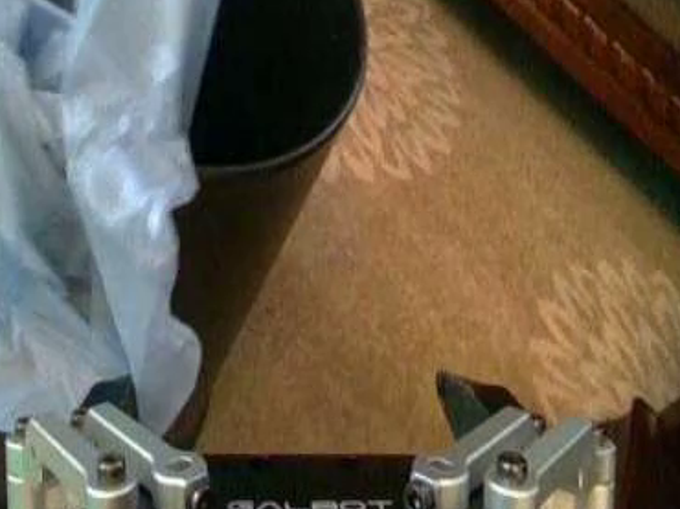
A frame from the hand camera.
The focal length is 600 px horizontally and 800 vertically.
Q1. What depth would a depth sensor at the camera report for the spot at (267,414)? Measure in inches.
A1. Roughly 18.4 inches.

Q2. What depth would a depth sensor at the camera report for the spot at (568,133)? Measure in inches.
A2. Roughly 34.8 inches.

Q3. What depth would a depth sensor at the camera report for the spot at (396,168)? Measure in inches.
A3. Roughly 26.8 inches.

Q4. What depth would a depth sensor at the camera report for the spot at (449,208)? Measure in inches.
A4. Roughly 27.2 inches.

